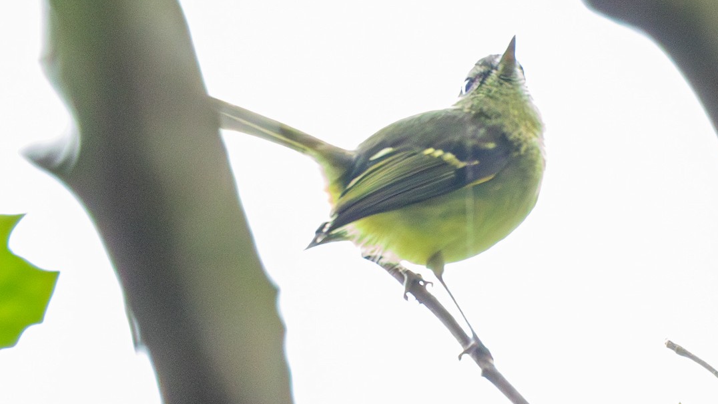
The z-distance from the camera to the green bird near 430,172 is 0.373m.
The depth of the spot at 414,144 exceeds that of the spot at 149,154 by 0.218m.
The distance separating the green bird near 430,172 and the spot at 414,144 is roughly 0.018m.
The depth of the spot at 161,271 is 0.168m.
The z-distance from the camera to the spot at 102,147 is 0.168m.
The direct distance between the spot at 149,154 and the spot at 102,147 works out to 0.006m.
